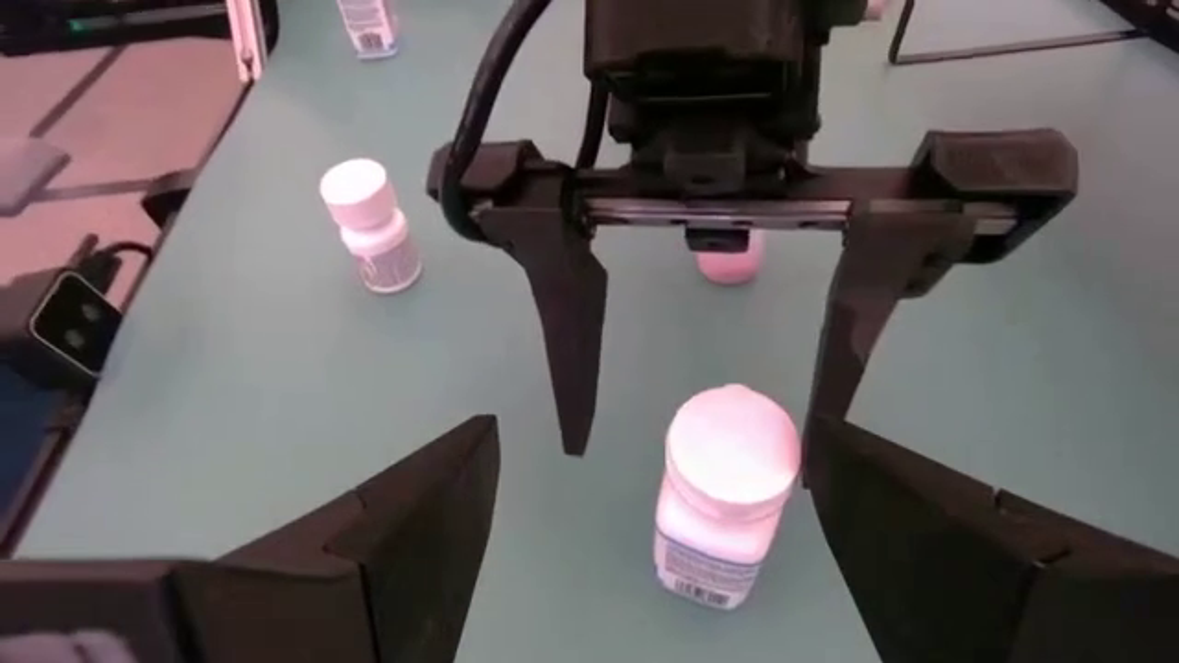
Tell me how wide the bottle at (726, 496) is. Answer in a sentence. I'd put it at 37 mm.
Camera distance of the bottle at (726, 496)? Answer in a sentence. The bottle at (726, 496) sits about 164 mm away.
